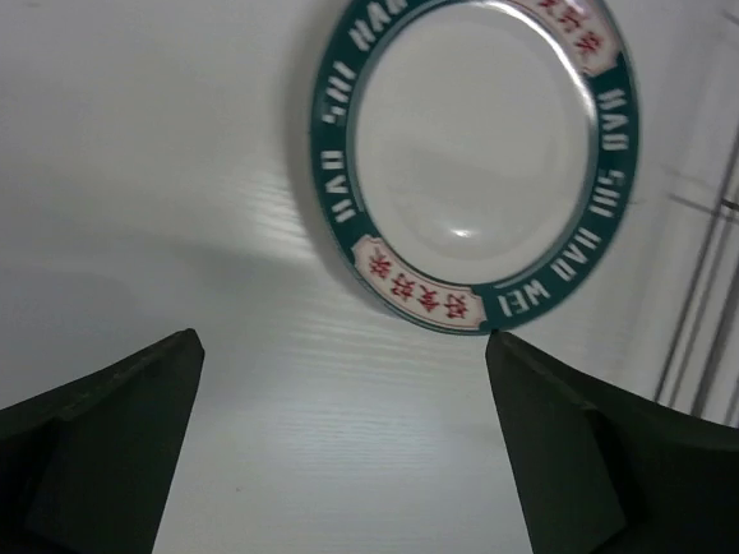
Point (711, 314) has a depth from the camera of 33.4 cm.
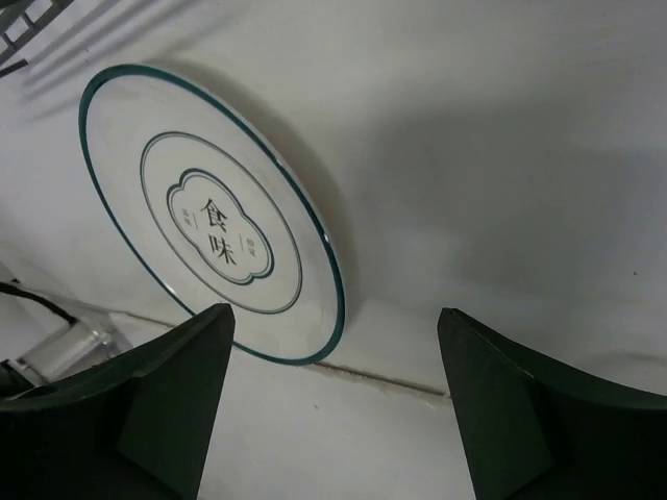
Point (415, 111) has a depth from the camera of 12.9 cm.
